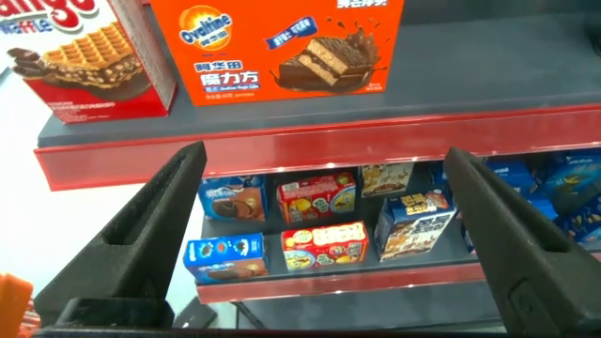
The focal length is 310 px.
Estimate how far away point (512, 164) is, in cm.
56.4
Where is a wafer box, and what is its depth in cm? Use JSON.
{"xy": [89, 56], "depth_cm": 23.3}
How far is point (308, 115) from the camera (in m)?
0.271
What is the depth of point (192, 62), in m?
0.253
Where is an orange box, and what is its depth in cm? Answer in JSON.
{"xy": [281, 47], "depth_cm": 24.6}
